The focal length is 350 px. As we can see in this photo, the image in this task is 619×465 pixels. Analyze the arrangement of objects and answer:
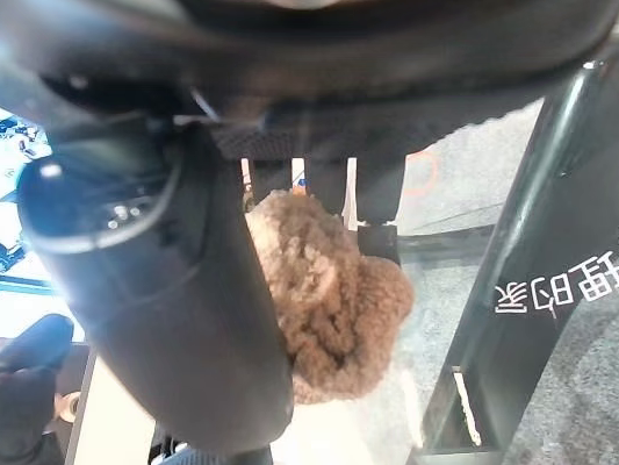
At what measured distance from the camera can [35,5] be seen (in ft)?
0.13

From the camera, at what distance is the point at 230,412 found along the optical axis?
76mm

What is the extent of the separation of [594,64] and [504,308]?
191 mm

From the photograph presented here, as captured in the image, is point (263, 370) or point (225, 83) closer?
point (225, 83)

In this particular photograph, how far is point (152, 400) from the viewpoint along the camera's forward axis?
68 millimetres

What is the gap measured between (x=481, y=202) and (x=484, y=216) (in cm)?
3.3

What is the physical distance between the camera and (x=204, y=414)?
7.3 cm

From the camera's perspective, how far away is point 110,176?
0.05 meters

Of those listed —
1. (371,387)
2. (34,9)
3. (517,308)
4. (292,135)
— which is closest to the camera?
(34,9)

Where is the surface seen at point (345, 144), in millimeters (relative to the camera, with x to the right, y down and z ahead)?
(7, -17, 70)

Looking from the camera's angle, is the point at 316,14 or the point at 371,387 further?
the point at 371,387

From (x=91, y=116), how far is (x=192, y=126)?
0.046 ft

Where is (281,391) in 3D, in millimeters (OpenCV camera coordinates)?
(-7, 38, 82)

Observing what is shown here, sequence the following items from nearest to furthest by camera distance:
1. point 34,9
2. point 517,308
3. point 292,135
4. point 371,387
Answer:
point 34,9 → point 292,135 → point 371,387 → point 517,308

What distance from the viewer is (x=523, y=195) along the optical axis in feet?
1.01

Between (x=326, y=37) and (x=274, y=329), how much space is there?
58 mm

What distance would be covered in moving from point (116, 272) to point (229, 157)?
0.03 m

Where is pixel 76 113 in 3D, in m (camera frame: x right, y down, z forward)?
(-0.034, -0.017, 0.050)

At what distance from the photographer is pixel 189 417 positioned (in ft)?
0.24

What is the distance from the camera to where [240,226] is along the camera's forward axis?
0.212 feet

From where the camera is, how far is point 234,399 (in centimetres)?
7.4

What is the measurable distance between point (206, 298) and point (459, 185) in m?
0.83
